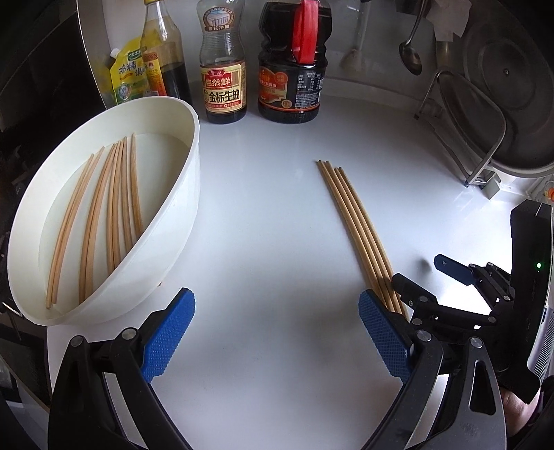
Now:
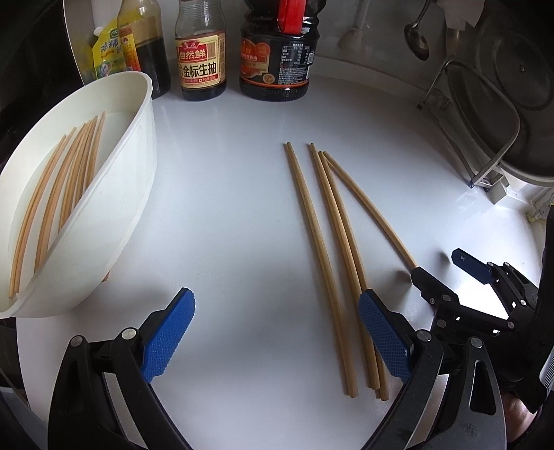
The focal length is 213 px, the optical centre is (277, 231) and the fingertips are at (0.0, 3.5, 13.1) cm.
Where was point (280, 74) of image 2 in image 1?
[297, 100]
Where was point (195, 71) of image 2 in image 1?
[220, 97]
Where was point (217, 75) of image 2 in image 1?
[240, 101]
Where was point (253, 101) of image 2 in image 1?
[271, 124]
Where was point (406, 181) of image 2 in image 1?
[406, 187]
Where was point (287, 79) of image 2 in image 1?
[302, 103]
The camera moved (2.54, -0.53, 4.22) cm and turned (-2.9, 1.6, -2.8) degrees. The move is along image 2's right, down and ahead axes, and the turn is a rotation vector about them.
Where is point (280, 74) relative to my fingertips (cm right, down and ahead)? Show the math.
In image 1: (297, 100)
Lens distortion: too large to triangulate
Depth by eye ≈ 21.2 cm
Right of the camera ≈ 0.5 cm
Down from the camera ≈ -19.4 cm
Offset = (right, down, depth) - fingertips = (0.5, -19.4, 21.2) - (0.0, 3.5, 13.1) = (0.5, -22.9, 8.1) cm
Between the fingers? no
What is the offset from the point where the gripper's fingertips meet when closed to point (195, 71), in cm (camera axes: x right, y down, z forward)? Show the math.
In image 1: (220, 97)
Lens distortion: too large to triangulate
Depth by eye ≈ 19.5 cm
Right of the camera ≈ -10.3 cm
Down from the camera ≈ -20.0 cm
Offset = (right, down, depth) - fingertips = (-10.3, -20.0, 19.5) - (0.0, 3.5, 13.1) = (-10.3, -23.5, 6.4) cm
Between the fingers? no
